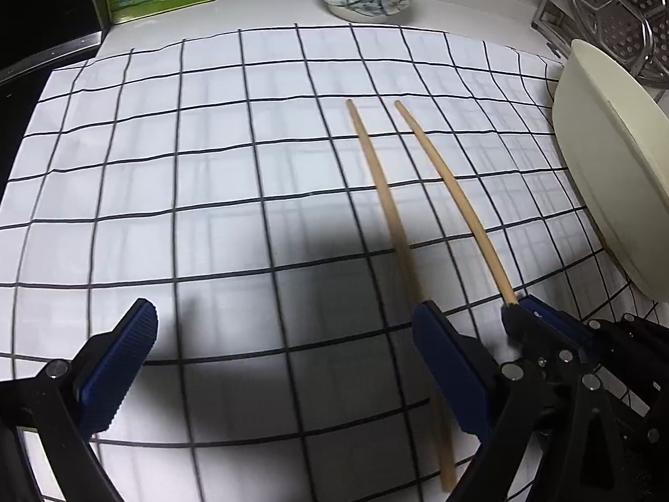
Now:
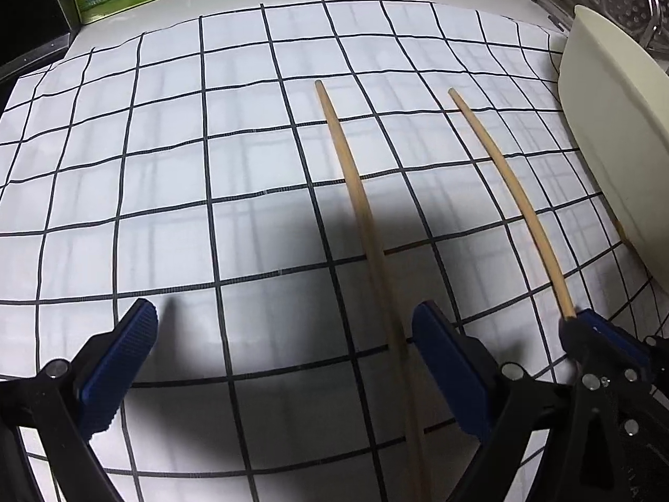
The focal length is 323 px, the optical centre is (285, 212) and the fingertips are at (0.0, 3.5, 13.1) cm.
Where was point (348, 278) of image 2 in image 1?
[381, 266]
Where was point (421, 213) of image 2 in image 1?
[437, 217]
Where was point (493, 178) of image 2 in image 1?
[495, 191]
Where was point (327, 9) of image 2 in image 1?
[354, 33]
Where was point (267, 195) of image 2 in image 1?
[312, 196]
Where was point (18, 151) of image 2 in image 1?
[58, 142]
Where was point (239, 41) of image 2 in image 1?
[277, 57]
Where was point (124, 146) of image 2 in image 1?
[175, 145]
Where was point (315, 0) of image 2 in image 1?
[343, 24]
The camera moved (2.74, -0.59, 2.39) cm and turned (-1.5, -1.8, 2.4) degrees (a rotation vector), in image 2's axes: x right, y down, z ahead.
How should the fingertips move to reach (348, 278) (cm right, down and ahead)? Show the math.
Match in image 1: (381, 266)
Lens distortion: small
With the camera's turn undone = (381, 266) rotated by (1.5, 1.8, -2.4) degrees = (394, 254)
Shift in x = 394 - 348 = 46 px
Pixels from centre = 394 - 285 = 109 px
Depth = (focal length * move right - pixels from centre * move ahead) / shift = (323 * 2.74 - 109 * 2.39) / 46 = (885.02 - 260.51) / 46 = 624.51 / 46 = 13.6 cm
Right of the camera = (x - centre x) * depth / focal length = (348 - 285) * 13.6 / 323 = 2.7 cm
Down from the camera = (y - centre y) * depth / focal length = (278 - 212) * 13.6 / 323 = 2.8 cm
Offset = (right, down, depth) - fingertips = (2.7, 2.8, 13.6) - (0.0, 3.5, 13.1) = (2.7, -0.7, 0.5) cm
Would closing now pinch that exact spot? maybe
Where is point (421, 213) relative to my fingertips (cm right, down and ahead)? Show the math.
Match in image 1: (437, 217)
Lens distortion: too large to triangulate
Estimated depth: about 13.9 cm
Right of the camera: about 6.3 cm
Down from the camera: about 0.1 cm
Offset = (right, down, depth) - fingertips = (6.3, 0.1, 13.9) - (0.0, 3.5, 13.1) = (6.3, -3.4, 0.8) cm
Would closing now pinch that exact spot? no
